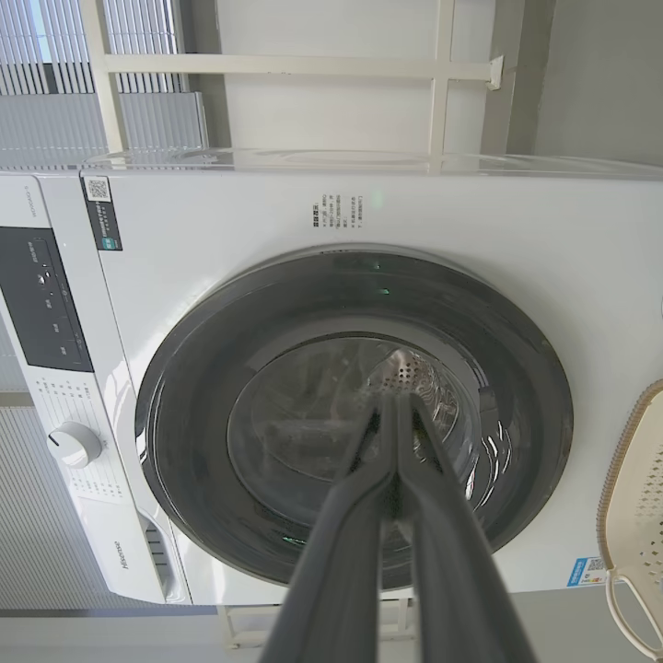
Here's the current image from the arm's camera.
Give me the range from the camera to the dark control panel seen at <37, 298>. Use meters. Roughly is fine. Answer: around 0.42 meters
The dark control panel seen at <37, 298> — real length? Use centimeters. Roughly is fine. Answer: around 14 centimeters
